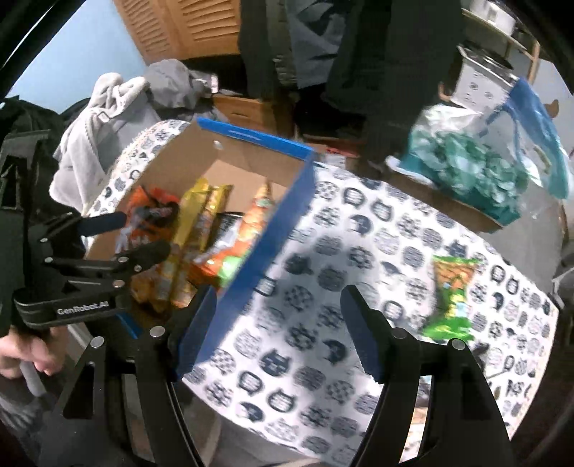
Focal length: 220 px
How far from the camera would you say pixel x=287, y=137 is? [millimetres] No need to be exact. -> 875
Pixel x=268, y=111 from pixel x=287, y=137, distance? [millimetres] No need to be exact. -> 162
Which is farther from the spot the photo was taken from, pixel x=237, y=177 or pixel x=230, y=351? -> pixel x=237, y=177
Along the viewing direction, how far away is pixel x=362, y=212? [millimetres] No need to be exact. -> 317
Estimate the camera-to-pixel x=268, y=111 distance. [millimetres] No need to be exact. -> 741
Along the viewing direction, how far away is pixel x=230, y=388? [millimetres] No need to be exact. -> 242
